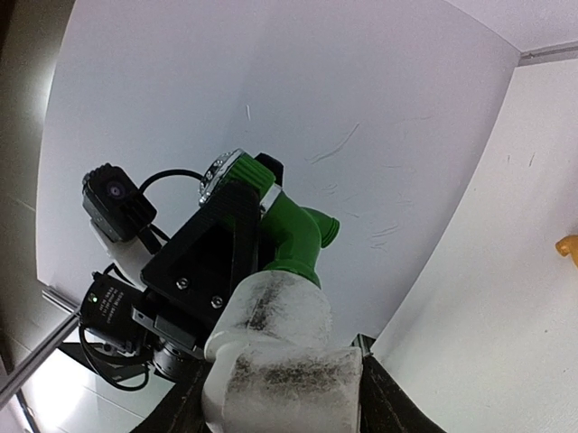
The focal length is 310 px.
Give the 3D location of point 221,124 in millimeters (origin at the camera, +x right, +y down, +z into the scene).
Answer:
(-118, -180, 577)

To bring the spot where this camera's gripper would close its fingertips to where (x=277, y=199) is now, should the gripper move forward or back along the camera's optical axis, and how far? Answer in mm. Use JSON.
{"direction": "forward", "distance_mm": 65}

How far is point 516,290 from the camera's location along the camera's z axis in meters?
0.326

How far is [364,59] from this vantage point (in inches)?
20.24

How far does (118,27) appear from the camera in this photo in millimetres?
521

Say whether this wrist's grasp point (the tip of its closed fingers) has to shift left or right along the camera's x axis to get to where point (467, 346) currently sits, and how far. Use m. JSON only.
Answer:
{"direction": "right", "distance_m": 0.270}

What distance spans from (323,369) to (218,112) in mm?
573

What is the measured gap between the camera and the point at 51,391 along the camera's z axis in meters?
1.470

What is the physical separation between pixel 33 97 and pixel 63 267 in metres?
0.695

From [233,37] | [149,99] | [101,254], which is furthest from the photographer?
[101,254]

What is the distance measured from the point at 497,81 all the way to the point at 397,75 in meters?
0.221

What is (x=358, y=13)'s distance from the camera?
19.10 inches

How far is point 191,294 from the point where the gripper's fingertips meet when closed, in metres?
0.084

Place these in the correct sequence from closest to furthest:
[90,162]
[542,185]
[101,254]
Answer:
[542,185] → [90,162] → [101,254]

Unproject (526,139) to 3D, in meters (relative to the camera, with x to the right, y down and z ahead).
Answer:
(0.402, -0.128, 0.394)

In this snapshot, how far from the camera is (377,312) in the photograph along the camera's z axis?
67.6cm

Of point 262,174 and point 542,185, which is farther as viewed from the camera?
point 542,185

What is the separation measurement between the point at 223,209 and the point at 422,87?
0.533m

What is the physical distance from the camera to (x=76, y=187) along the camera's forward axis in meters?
0.652

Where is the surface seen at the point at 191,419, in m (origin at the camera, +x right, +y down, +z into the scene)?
(-0.025, 0.057, 0.071)

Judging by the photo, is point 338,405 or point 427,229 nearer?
point 338,405

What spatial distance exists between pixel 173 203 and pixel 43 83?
83.1cm

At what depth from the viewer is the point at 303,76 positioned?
1.756 feet

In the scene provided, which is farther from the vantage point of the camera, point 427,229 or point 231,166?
point 427,229

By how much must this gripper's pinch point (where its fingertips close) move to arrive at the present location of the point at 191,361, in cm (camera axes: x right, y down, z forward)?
(-7.2, 6.1, 12.3)

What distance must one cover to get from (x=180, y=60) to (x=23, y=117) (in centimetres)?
91.1

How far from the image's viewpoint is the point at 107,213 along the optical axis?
0.593 ft
